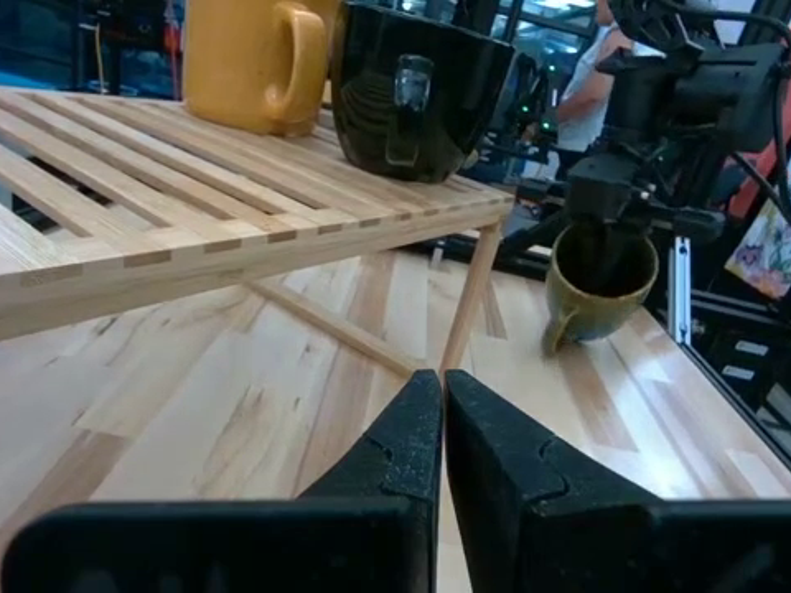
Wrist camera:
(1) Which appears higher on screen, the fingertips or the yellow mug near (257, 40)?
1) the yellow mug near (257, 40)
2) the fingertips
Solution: 1
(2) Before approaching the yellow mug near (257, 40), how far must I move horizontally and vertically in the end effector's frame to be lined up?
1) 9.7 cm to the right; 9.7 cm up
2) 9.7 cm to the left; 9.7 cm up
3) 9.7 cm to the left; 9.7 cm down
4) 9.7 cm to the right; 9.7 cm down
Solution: 2
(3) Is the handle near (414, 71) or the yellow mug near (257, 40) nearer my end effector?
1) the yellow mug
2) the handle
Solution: 2
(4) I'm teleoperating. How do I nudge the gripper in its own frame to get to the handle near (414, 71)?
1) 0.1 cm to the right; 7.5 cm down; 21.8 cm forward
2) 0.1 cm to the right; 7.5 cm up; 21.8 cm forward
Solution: 2
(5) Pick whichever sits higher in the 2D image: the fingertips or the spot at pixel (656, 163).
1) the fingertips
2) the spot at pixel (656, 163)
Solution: 2
